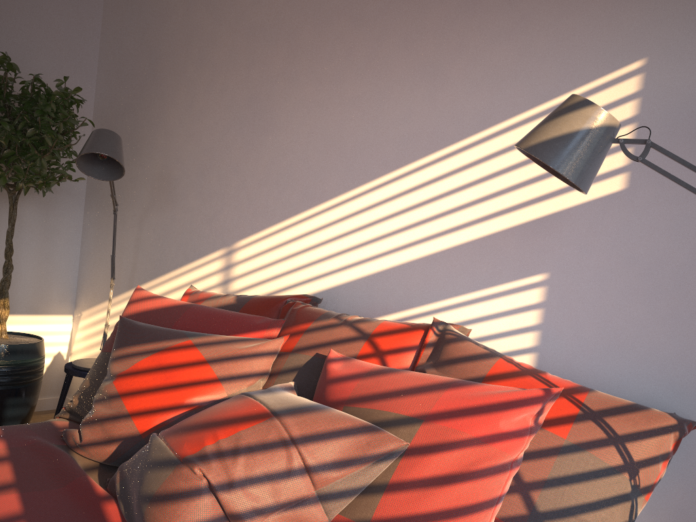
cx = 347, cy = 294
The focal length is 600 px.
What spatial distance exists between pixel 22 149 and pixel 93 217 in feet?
2.65

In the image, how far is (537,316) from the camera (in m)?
1.91

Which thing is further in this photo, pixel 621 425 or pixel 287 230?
pixel 287 230

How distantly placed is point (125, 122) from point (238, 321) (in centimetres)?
200

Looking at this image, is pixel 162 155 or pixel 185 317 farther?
pixel 162 155

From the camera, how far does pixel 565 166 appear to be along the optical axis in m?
1.26

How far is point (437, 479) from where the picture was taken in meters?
1.31

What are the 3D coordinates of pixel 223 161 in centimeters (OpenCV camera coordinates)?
(-61, -65, 296)

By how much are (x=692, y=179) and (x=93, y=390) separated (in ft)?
6.66

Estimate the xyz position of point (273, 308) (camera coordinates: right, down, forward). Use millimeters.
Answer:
(-293, 56, 2366)

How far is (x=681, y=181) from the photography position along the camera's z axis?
1233 millimetres

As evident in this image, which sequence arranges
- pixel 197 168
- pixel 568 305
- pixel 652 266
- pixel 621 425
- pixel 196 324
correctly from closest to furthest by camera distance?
pixel 621 425
pixel 652 266
pixel 568 305
pixel 196 324
pixel 197 168

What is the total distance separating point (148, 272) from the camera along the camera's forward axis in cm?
336

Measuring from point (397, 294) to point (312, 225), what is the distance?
537 mm

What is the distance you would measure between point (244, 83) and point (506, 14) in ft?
4.41

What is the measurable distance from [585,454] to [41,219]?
3.40 metres

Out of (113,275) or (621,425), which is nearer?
(621,425)

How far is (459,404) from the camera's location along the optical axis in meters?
1.42

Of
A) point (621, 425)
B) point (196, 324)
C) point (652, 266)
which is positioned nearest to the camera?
point (621, 425)

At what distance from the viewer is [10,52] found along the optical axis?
3.42m

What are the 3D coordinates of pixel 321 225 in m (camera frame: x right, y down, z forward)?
(-0.11, -0.29, 2.52)

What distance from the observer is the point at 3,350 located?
3.08 metres

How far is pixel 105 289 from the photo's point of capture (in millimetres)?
3654
